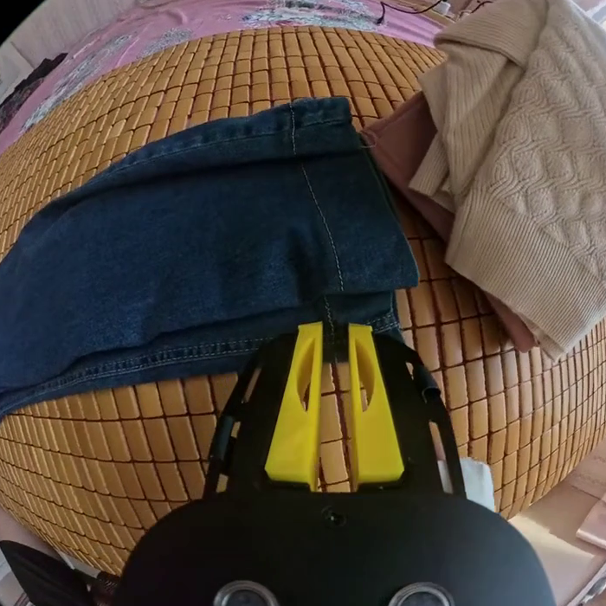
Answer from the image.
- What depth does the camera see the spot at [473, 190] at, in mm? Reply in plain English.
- The camera is separated from the spot at [473, 190] by 111 millimeters.
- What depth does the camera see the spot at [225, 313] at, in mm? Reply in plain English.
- The camera is separated from the spot at [225, 313] by 146 millimeters.
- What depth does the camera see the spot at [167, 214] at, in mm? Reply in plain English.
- The camera is separated from the spot at [167, 214] by 156 millimeters.
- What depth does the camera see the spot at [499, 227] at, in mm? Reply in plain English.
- The camera is separated from the spot at [499, 227] by 109 millimeters.
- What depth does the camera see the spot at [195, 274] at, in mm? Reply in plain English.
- The camera is separated from the spot at [195, 274] by 149 millimeters.
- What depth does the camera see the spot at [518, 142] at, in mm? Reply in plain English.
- The camera is separated from the spot at [518, 142] by 84 millimeters.
